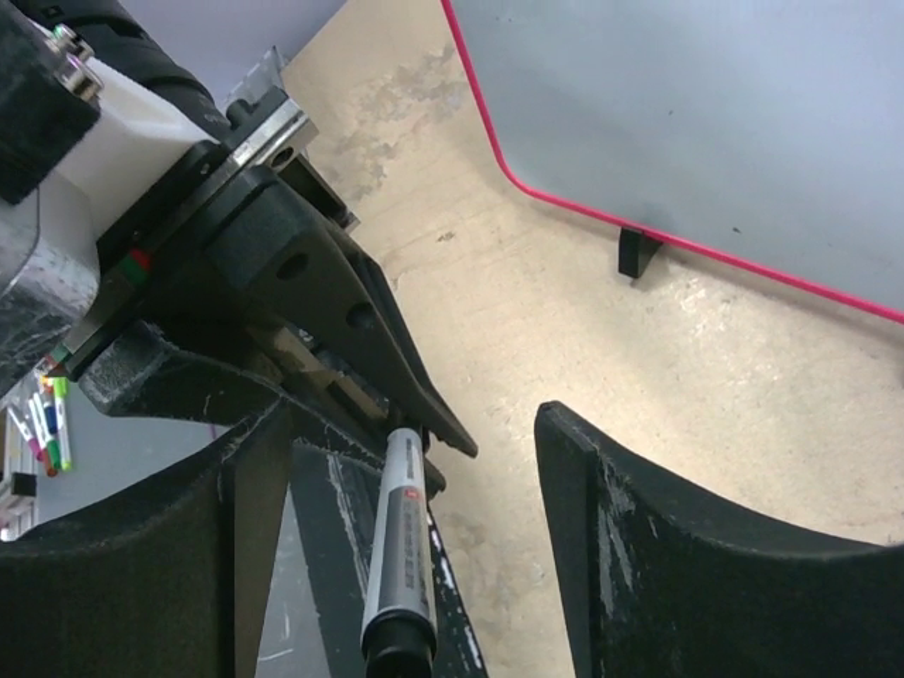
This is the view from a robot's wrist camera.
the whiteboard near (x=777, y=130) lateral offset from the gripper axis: 14.3 cm to the right
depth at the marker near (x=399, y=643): 8.0 cm
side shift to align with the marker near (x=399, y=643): 0.1 cm to the left
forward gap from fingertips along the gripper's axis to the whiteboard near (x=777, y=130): 14.4 cm
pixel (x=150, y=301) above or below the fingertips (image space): above
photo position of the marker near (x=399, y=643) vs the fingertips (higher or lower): lower
